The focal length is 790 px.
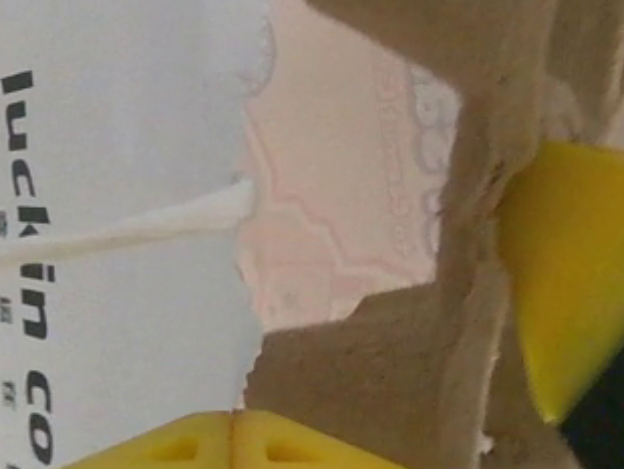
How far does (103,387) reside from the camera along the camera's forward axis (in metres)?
0.123

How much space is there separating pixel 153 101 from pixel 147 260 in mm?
23

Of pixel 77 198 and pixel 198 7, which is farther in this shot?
pixel 77 198

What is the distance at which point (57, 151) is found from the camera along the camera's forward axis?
12.9cm

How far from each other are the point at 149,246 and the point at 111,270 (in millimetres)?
11

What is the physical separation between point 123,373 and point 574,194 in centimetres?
6.8

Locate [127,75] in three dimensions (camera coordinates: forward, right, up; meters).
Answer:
(0.112, -0.027, 0.023)

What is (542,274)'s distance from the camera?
105 mm

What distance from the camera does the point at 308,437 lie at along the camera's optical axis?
8.4 centimetres

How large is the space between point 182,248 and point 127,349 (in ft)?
0.070

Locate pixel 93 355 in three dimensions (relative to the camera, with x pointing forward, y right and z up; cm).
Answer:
(12.4, -3.5, -1.9)

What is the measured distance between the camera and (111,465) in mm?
76

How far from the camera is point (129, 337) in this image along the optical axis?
116 mm

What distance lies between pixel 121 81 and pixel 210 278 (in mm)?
34

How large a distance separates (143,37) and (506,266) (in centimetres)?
5.9

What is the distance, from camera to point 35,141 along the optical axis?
134mm

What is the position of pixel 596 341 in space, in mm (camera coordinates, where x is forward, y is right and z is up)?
(95, 32, -12)

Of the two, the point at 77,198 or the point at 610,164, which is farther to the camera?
the point at 77,198

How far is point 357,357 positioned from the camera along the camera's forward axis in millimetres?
111

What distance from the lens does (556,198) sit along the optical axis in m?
0.108
